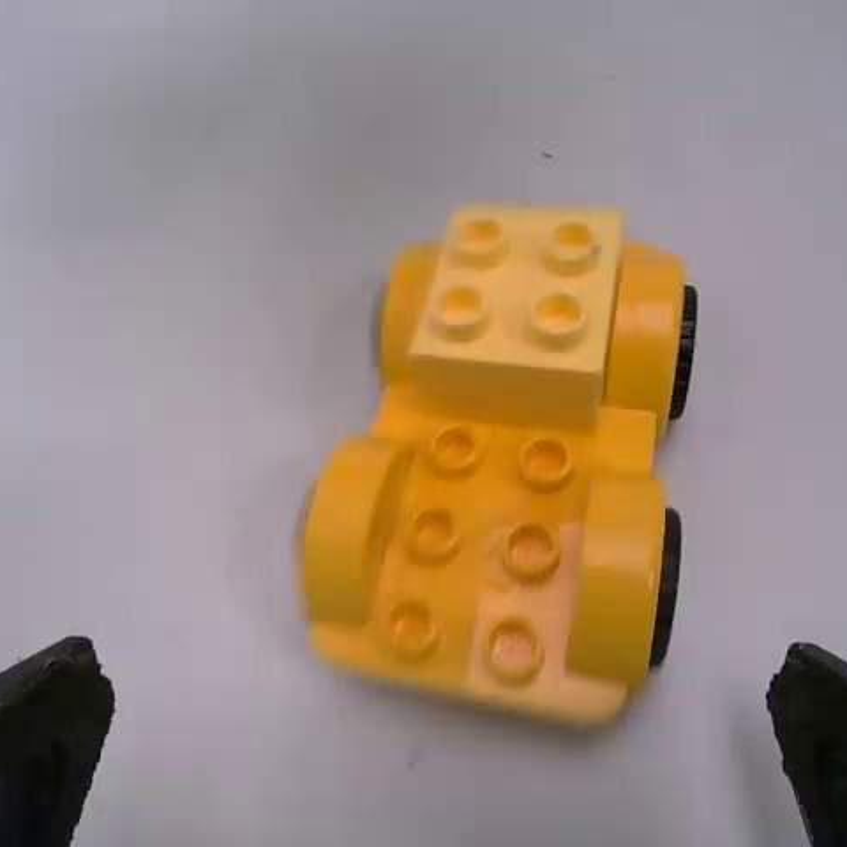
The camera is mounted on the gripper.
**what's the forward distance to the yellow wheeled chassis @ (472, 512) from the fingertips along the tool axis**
Approx. 30 mm.

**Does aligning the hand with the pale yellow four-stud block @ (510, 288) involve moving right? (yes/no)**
Yes.

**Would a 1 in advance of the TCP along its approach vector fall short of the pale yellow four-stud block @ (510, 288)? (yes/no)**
Yes.

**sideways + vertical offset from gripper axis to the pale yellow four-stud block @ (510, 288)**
Right: 13 mm; up: 42 mm.

